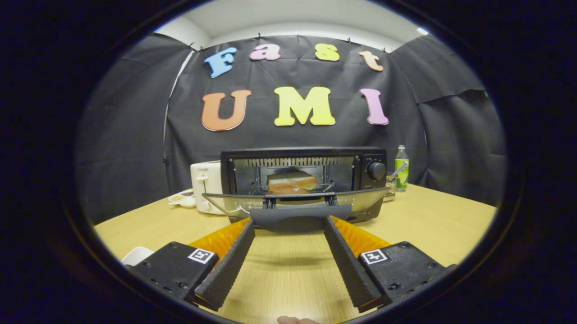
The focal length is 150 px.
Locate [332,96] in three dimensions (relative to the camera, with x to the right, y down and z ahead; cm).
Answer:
(24.0, -49.6, 77.0)

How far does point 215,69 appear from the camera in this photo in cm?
72.1

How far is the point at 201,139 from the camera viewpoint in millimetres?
707

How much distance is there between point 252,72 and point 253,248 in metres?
1.056

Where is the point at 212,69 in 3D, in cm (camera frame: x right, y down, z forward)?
(-58.5, -83.7, 71.5)

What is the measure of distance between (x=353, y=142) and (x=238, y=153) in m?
0.664

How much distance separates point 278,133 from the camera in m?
0.753

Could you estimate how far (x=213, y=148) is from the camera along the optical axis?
717 millimetres

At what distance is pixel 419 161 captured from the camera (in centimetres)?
75.3

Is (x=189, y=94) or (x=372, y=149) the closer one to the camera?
(x=372, y=149)

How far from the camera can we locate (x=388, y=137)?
0.757m

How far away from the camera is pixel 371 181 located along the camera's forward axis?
0.266 metres

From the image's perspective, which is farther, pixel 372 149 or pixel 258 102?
pixel 258 102

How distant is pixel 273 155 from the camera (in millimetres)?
258

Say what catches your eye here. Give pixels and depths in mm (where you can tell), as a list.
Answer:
- green bottle (400, 168): 378 mm
- dark handle (301, 219): 148 mm
- black toaster oven (303, 155): 261 mm
- white toaster (205, 186): 329 mm
- knob (375, 170): 252 mm
- sandwich (292, 182)

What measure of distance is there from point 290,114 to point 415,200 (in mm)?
746

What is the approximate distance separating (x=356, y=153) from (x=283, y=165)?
14.4cm

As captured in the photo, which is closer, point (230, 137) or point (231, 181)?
point (231, 181)
